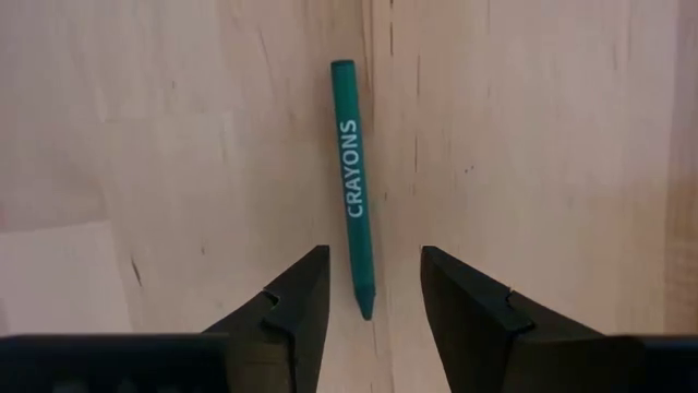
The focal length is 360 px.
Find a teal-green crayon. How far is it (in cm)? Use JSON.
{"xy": [353, 207], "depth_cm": 11.8}
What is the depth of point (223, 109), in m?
0.116
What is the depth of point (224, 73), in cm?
11.4
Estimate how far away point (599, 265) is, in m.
0.135
